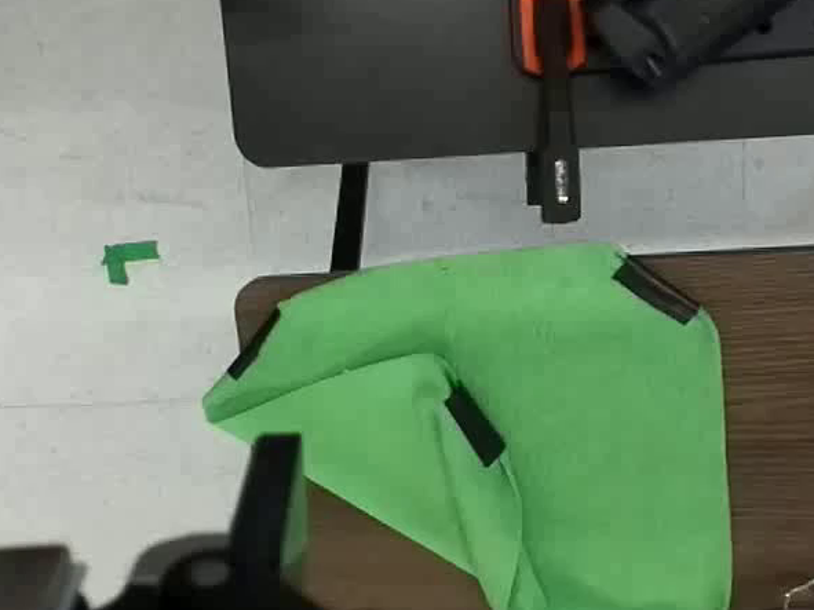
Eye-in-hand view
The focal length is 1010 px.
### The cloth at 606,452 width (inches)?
10.8

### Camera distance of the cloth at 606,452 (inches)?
22.4

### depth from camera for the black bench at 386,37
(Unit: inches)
19.2

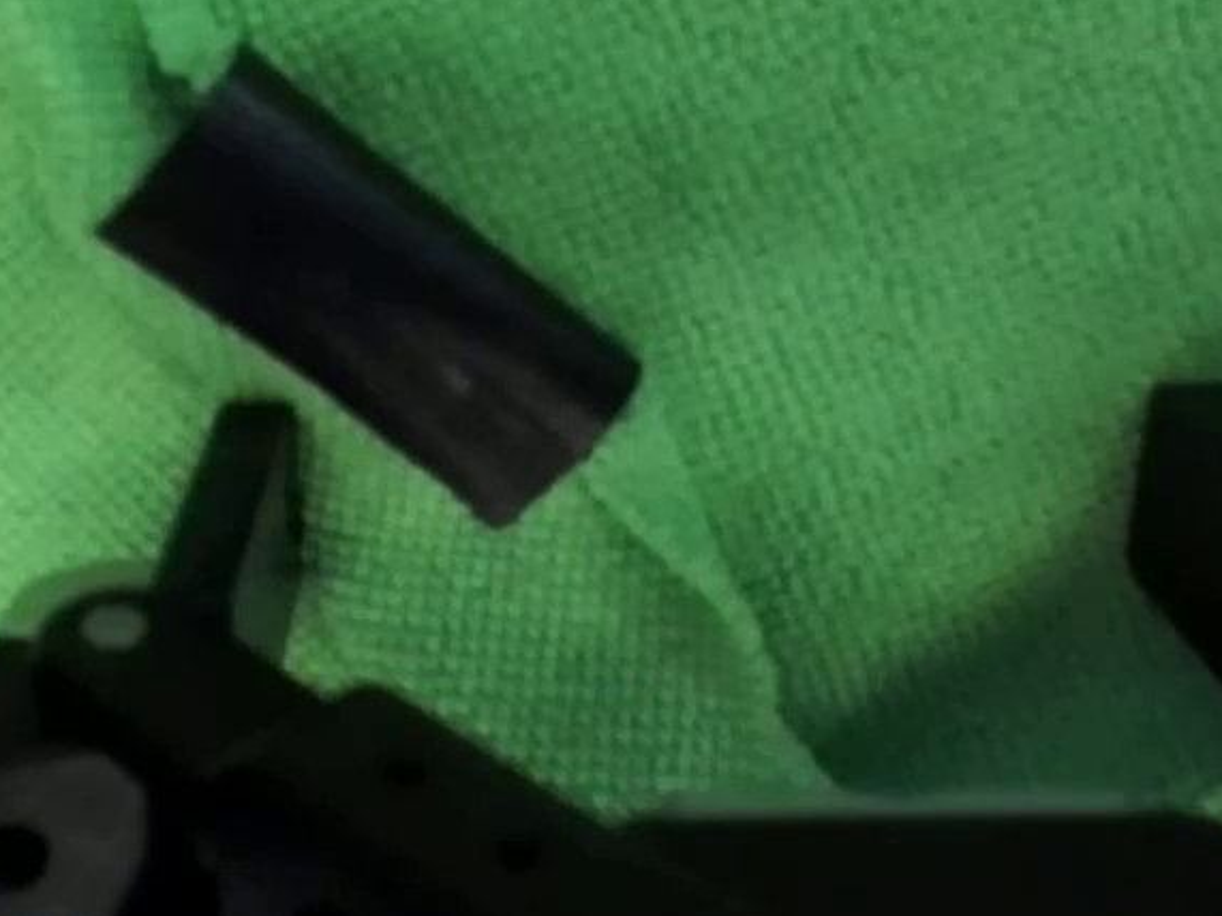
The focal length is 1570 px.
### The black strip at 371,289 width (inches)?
0.8

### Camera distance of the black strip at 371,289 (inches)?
5.7

